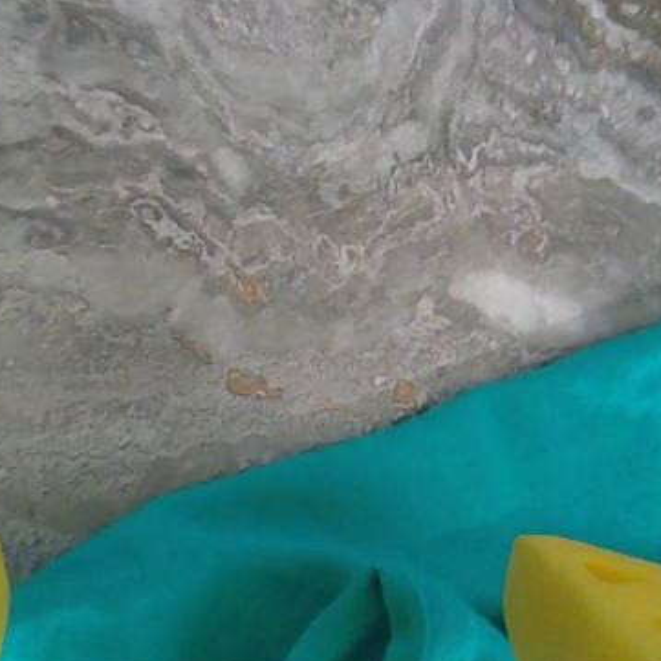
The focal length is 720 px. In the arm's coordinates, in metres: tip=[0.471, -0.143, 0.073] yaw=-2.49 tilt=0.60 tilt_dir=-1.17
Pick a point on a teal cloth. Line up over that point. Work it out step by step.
Teal cloth: at (303, 599)
Going straight down, the gripper lands at: (218, 524)
Gap right in the picture ≈ 0.015 m
Gap up in the picture ≈ -0.012 m
Picture right, in the arm's axes = (cos(yaw), sin(yaw)) = (cos(-2.49), sin(-2.49)) = (-0.795, -0.606)
Picture up, in the arm's axes = (-sin(yaw), cos(yaw)) = (0.606, -0.795)
Move = gap right × picture right + gap up × picture up = 0.015 × (-0.795, -0.606) + (-0.012) × (0.606, -0.795) = (-0.019, 0.000) m
New position = tip + move = (0.471, -0.143) + (-0.019, 0.000) = (0.452, -0.143) m
Distance to move = √((-0.019)² + 0.000²) = 0.019 m
Lined up already (within 0.02 m)? 0.019 < 0.02, so yes
